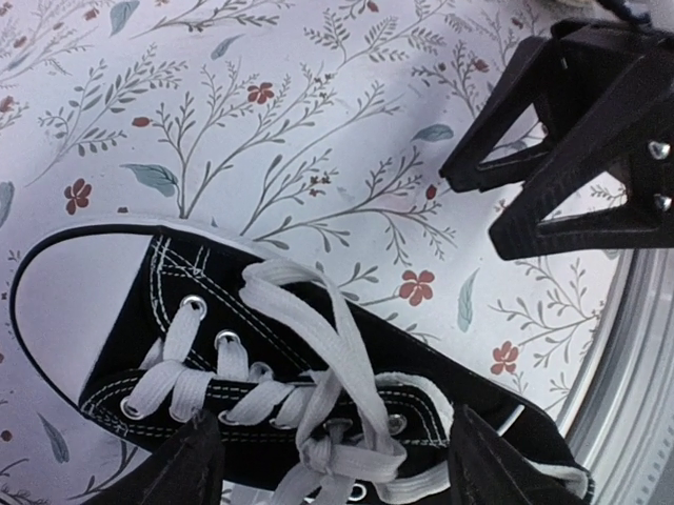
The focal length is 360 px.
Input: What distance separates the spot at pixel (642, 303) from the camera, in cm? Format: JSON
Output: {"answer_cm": 19.6}
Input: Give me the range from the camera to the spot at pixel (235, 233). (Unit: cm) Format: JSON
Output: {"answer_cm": 15.3}
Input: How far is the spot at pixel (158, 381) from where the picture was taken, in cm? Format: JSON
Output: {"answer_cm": 9.6}
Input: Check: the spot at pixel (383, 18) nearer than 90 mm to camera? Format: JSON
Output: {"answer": false}
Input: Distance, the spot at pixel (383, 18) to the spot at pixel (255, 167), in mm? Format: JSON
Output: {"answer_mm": 132}
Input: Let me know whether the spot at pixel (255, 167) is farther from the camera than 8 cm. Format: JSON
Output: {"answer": true}
